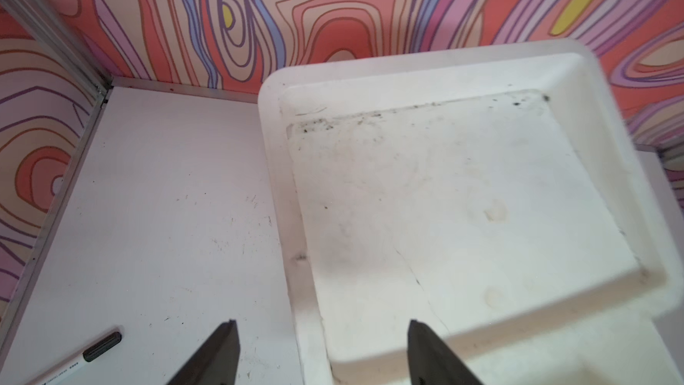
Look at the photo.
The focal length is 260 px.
Please estimate how far the marker pen at <54, 372> lies ahead of the gripper tips along its pointing axis. Use inches. 5.0 in.
In the gripper's own frame, what's the up/down move from the current aim to the marker pen at <54, 372>, in inches? Down 9.5 in.
Must the jaws be moved left so they line up with the marker pen at <54, 372>? (yes/no) Yes.
